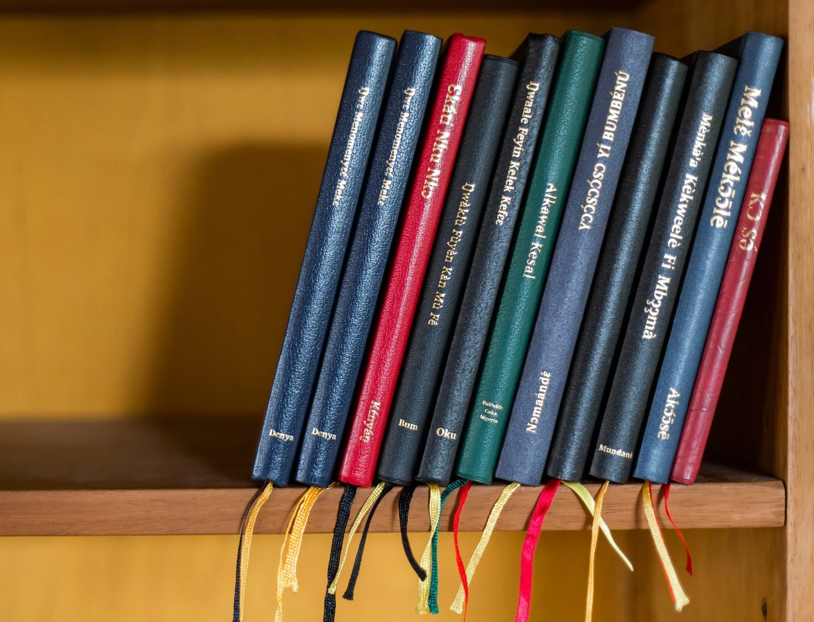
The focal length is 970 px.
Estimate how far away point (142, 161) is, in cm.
60.4
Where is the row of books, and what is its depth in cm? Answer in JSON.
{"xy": [526, 259], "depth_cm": 44.5}
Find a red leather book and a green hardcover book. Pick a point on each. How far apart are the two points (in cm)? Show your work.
Red leather book: pixel (411, 255), depth: about 44.4 cm
Green hardcover book: pixel (532, 254), depth: about 44.5 cm
Difference across the image: about 5.5 cm
Depth difference = 44.5 - 44.4 = 0.1 cm
Distance = sqrt(difference across the image^2 + depth difference^2) = sqrt(5.5^2 + 0.1^2) = 5.5 cm
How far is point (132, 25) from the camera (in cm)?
59.8
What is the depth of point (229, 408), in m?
0.61
